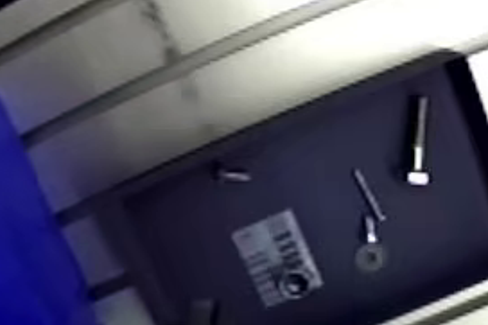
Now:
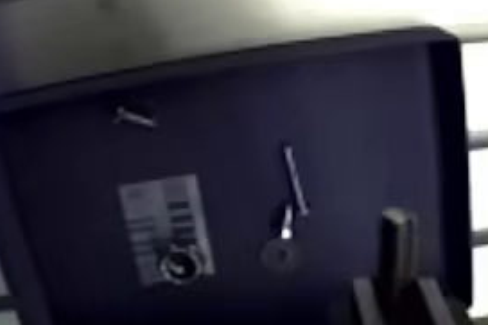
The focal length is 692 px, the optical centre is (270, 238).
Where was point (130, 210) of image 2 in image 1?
[244, 250]
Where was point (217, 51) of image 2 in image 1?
[284, 109]
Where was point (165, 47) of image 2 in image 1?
[242, 116]
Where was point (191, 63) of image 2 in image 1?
[267, 124]
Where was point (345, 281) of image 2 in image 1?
[427, 265]
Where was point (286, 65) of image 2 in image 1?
[340, 107]
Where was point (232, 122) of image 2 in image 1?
[309, 162]
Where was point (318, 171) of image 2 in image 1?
[385, 183]
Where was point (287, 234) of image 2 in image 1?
[373, 239]
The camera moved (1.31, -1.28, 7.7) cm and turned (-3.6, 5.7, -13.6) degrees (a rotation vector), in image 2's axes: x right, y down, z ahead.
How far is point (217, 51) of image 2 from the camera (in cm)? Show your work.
Same point in image 1: (284, 109)
Lens distortion: too large to triangulate
Depth by eye ≈ 28.7 cm
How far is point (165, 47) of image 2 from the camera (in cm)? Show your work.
Same point in image 1: (242, 116)
Lens distortion: too large to triangulate
Depth by eye ≈ 28.5 cm
